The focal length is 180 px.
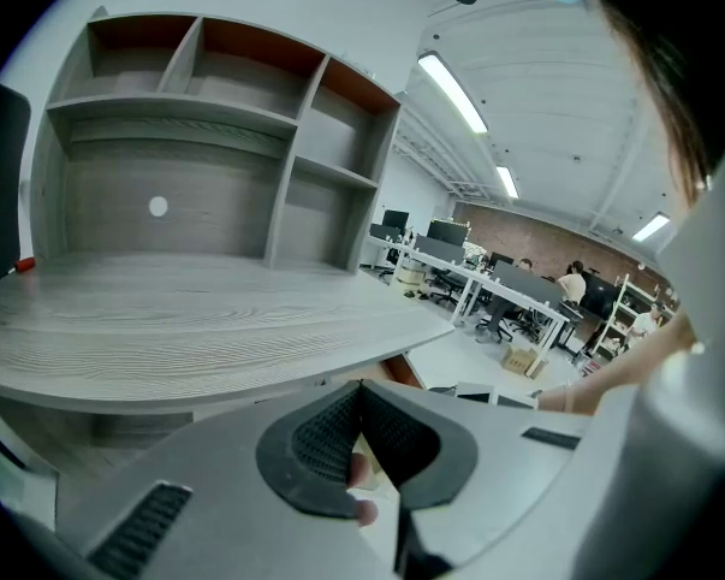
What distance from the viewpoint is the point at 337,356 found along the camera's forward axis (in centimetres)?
20.1

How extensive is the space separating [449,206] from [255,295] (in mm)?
5686

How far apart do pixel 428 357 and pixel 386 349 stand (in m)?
1.456

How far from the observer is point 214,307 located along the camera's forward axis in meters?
0.207

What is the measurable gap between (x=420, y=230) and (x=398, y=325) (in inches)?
183.79

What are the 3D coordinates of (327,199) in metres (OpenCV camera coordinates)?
(-0.110, -0.292, 0.540)

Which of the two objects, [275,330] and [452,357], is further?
[452,357]

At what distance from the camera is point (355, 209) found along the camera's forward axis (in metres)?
0.564

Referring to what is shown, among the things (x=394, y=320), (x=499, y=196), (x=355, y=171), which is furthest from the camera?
(x=499, y=196)

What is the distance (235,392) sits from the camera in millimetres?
119

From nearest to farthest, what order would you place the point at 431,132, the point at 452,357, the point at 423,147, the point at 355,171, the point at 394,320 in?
the point at 394,320, the point at 355,171, the point at 452,357, the point at 431,132, the point at 423,147

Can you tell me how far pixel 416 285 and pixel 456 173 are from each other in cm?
290.2

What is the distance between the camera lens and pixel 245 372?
0.140 m

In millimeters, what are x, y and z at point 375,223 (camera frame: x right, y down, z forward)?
(285, -1415, 3720)

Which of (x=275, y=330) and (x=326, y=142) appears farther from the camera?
(x=326, y=142)

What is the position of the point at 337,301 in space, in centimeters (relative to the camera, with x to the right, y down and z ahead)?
(-4.8, 2.2, 34.5)

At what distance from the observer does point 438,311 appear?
2.752 meters

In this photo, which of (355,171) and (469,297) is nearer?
(355,171)

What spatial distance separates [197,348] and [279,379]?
0.305 feet

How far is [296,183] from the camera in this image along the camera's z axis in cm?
46.6

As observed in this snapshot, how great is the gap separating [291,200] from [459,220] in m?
5.344

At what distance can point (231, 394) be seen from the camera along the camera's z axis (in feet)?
0.384

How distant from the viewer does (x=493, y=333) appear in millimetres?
2460
